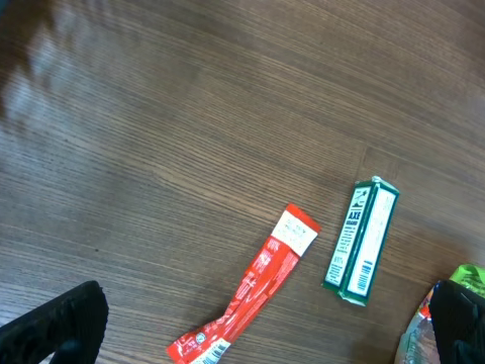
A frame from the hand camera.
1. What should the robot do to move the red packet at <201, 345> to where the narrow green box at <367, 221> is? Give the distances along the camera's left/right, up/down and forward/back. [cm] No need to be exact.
13 to the right; 9 up; 2 forward
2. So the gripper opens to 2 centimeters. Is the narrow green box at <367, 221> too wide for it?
Yes.
